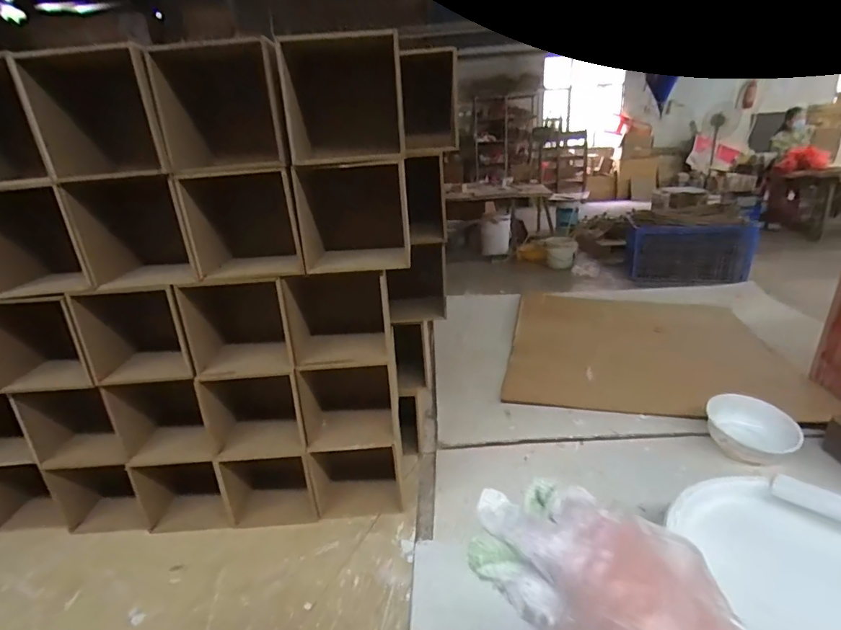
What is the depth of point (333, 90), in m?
0.421
